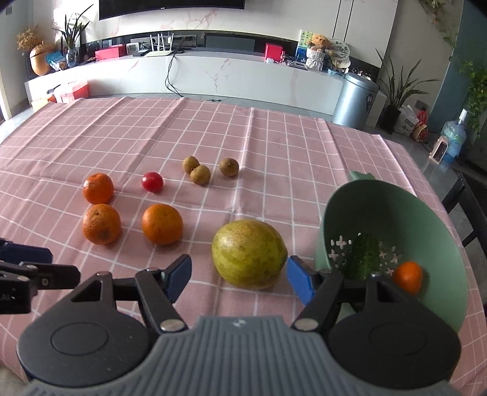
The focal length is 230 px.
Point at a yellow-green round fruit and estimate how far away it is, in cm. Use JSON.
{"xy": [249, 252], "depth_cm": 18.3}
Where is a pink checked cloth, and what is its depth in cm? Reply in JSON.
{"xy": [295, 160], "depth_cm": 38.1}
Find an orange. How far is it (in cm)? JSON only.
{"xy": [161, 220], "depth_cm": 22.3}
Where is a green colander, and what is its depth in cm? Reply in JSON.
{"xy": [408, 230], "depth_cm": 24.0}
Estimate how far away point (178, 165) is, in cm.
33.9
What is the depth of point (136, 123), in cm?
42.2
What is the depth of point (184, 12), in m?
1.28
